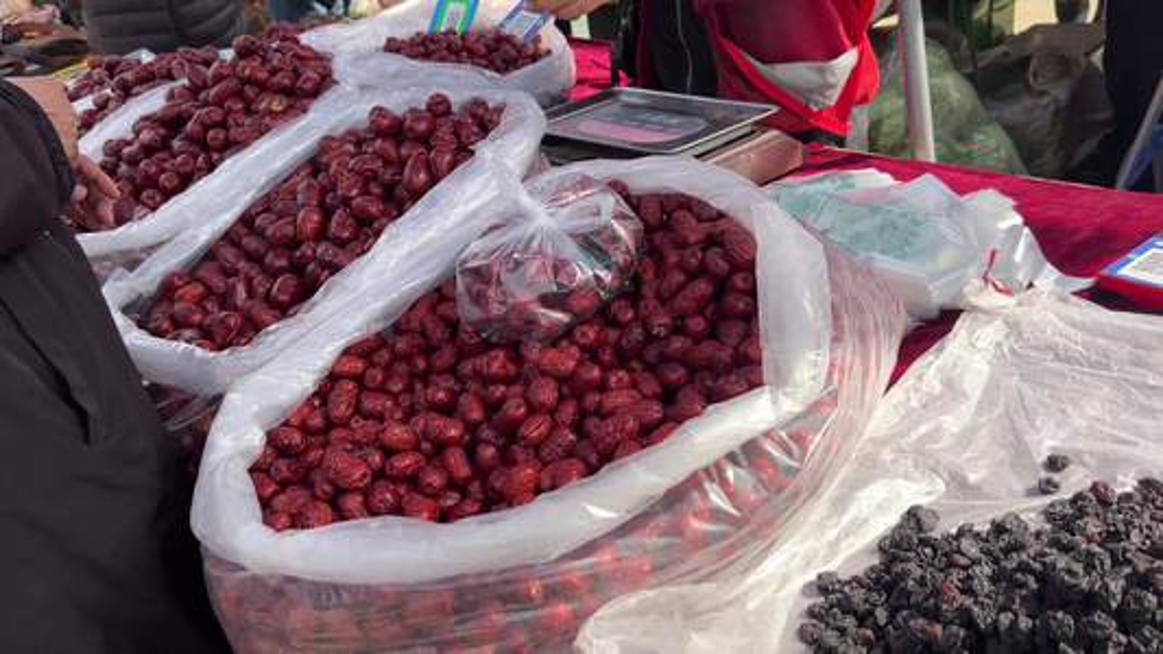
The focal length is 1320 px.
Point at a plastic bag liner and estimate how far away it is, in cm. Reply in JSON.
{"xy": [352, 280], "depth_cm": 126.1}
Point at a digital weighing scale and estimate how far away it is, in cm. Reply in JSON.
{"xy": [670, 131], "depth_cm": 155.6}
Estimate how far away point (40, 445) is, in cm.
103.8
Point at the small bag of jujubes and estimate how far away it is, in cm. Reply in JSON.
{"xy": [548, 260], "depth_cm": 120.2}
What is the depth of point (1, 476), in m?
1.02
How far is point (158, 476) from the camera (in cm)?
113.7
